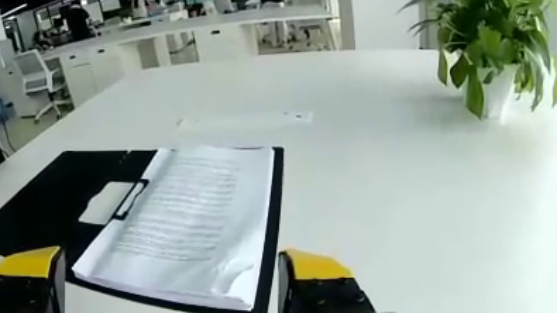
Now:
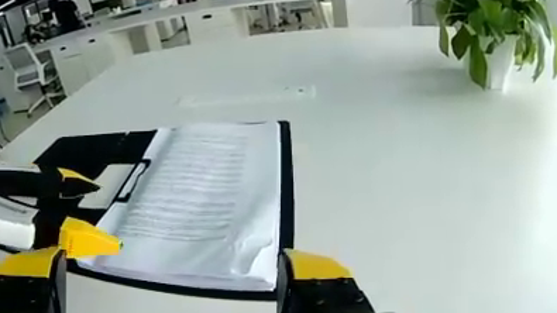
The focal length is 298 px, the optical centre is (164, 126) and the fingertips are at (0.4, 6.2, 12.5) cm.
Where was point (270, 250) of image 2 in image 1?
[250, 273]
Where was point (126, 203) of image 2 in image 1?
[123, 221]
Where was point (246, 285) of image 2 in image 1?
[227, 304]
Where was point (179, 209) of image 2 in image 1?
[172, 229]
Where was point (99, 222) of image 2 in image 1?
[97, 237]
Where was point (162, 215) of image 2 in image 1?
[155, 234]
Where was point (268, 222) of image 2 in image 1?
[252, 246]
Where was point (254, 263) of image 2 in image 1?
[233, 285]
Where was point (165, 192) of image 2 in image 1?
[160, 213]
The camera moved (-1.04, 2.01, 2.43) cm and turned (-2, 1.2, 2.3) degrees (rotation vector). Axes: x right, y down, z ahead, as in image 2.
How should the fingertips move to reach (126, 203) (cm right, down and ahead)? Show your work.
In image 1: (123, 221)
Lens distortion: small
With the camera's turn undone = (123, 221) rotated by (2, -1.2, -2.3) degrees = (121, 212)
Parallax in y = 212 - 203 = 9 px, too small to triangulate
Estimated depth ≈ 37.6 cm
Right of the camera ≈ -5.0 cm
Down from the camera ≈ 10.0 cm
Offset = (right, down, depth) - fingertips = (-5.0, 10.0, 37.6) - (0.4, 6.2, 12.5) = (-5.4, 3.8, 25.1) cm
Between the fingers? no
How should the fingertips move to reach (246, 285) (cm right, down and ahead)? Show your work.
In image 1: (227, 304)
Lens distortion: significant, but it mostly cancels in the depth
With the camera's turn undone = (227, 304) rotated by (2, -1.2, -2.3) degrees = (226, 287)
Parallax in x = 226 - 246 = -20 px
Pixels from centre = 226 - 164 = 62 px
Depth = (focal length * move right - pixels from centre * move ahead) / parallax = (298 * (-1.04) - 62 * 2.43) / (-20) = (-309.92 - 150.66) / (-20) = -460.58 / (-20) = 23.0 cm
Right of the camera ≈ 7.2 cm
Down from the camera ≈ 14.0 cm
Offset = (right, down, depth) - fingertips = (7.2, 14.0, 23.0) - (0.4, 6.2, 12.5) = (6.8, 7.8, 10.5) cm
Between the fingers? no
